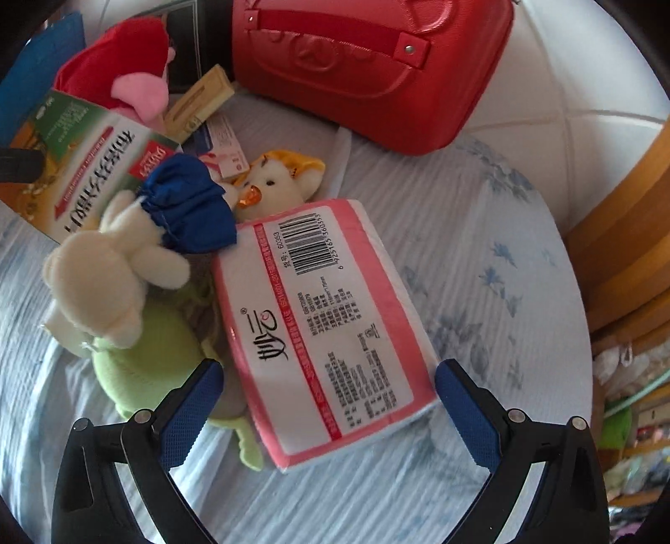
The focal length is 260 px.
Tell me how far into the scene the green plush at (147, 364) sits, measured from the camera.
A: 9.3 centimetres B: 18.7 centimetres C: 75.7 centimetres D: 37.6 centimetres
=> A
How far is the blue dress at (190, 206) from me, looking through this camera?
A: 10.0 centimetres B: 20.3 centimetres C: 41.5 centimetres D: 84.6 centimetres
=> A
Check: the pink tissue pack at (327, 335) nearer than 15 centimetres to camera?
A: No B: Yes
=> B
Tell me whether the surface at (225, 257) is closer to the camera than the surface at (349, 164).
A: Yes B: No
=> A
Could you estimate how far the surface at (456, 179) is from the camera?
A: 12.4 centimetres B: 24.6 centimetres
=> B
